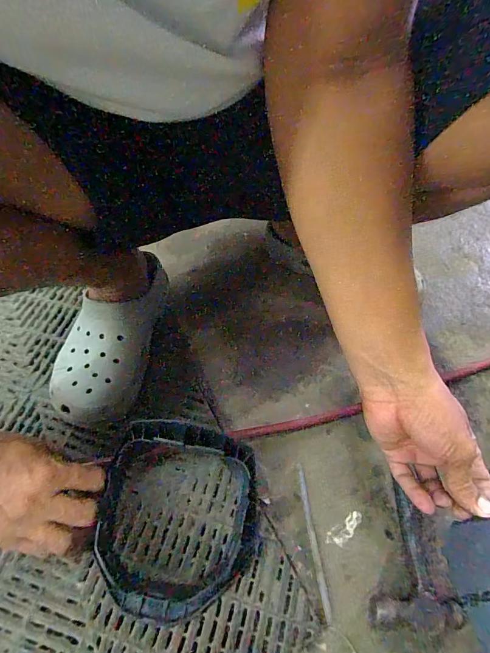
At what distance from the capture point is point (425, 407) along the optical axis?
0.288 m

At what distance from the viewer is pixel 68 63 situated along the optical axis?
183 millimetres

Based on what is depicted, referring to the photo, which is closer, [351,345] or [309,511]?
[351,345]

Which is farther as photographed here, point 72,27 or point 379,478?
point 379,478

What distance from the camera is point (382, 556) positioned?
40.1 cm

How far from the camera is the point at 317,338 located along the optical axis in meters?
0.568

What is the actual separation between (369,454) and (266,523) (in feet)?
0.518

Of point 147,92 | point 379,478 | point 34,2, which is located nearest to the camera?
point 34,2

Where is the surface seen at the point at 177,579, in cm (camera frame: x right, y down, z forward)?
(-7.1, 26.5, 37.8)

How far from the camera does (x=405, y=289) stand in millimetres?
286

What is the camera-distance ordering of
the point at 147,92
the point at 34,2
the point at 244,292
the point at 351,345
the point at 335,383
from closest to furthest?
the point at 34,2, the point at 147,92, the point at 351,345, the point at 335,383, the point at 244,292

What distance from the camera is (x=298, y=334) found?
22.62 inches

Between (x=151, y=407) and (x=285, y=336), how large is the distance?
9.10 inches

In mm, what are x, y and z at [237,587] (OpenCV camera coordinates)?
(-8, 269, 373)

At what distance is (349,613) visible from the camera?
0.370 m

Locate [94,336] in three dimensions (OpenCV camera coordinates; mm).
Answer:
(-200, 13, 481)

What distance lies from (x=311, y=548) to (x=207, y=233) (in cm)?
52.5

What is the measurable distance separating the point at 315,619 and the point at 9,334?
1.797 feet

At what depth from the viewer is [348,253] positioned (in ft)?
0.911

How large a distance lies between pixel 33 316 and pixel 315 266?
1.567 ft

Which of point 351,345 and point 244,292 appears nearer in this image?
point 351,345

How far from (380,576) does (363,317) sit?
29.7cm

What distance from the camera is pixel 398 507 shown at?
42.0 cm
